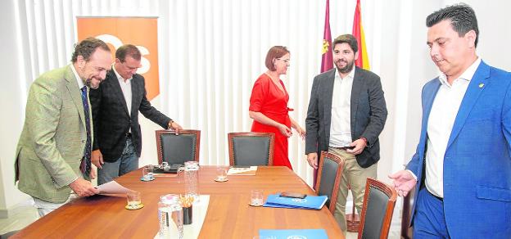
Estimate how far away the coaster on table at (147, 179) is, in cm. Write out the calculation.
Edge pixels: (140, 179), (154, 179)
Physical size ≈ 9.9 cm
Apparent size = 154 − 140 = 14 px
Focal length ≈ 360 px
Depth = focal length × physical size ÷ apparent size = 360 × 9.9 ÷ 14 = 254.6 cm
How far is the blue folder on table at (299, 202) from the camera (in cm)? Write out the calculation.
Edge pixels: (265, 200), (325, 202)
Physical size ≈ 32.3 cm
Apparent size = √((325 − 265)² + (202 − 200)²) = 60 px
Depth = focal length × physical size ÷ apparent size = 360 × 32.3 ÷ 60 = 193.8 cm
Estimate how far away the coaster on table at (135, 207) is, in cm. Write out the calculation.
Edge pixels: (125, 207), (143, 206)
Physical size ≈ 9.9 cm
Apparent size = √((143 − 125)² + (207 − 206)²) = 18 px
Depth = focal length × physical size ÷ apparent size = 360 × 9.9 ÷ 18 = 198.0 cm
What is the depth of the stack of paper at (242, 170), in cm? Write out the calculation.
Edge pixels: (227, 171), (256, 170)
Physical size ≈ 22.5 cm
Apparent size = √((256 − 227)² + (171 − 170)²) = 29 px
Depth = focal length × physical size ÷ apparent size = 360 × 22.5 ÷ 29 = 279.3 cm
